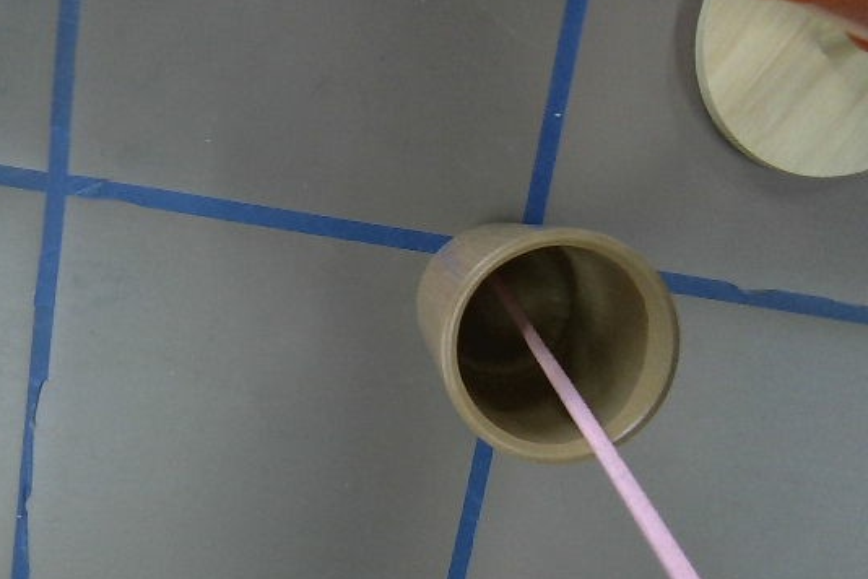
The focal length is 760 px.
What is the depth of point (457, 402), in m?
0.264
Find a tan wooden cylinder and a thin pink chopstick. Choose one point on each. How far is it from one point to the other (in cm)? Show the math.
Tan wooden cylinder: at (444, 322), depth ~ 26.2 cm
Thin pink chopstick: at (608, 446), depth ~ 25.7 cm
Offset in the image plane ~ 7.0 cm
Depth offset = 26.2 - 25.7 = 0.5 cm
Total distance = sqrt(offset in the image plane**2 + depth offset**2) = sqrt(7.0**2 + 0.5**2) = 7.0 cm
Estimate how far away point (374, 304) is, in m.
0.384
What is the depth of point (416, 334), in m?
0.386
